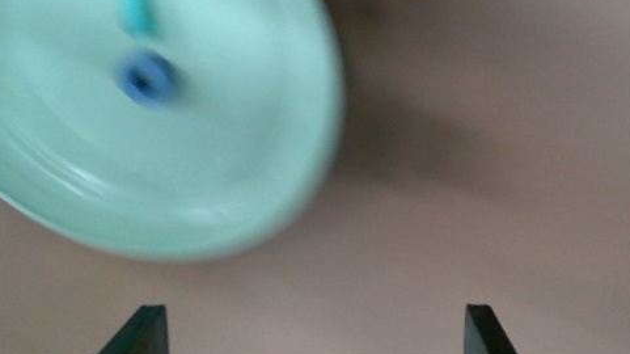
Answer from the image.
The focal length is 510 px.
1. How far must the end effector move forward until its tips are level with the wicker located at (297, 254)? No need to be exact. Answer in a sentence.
This photo doesn't show any wicker.
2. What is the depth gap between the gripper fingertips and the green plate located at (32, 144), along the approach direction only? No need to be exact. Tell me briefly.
9 cm in the pointing direction.
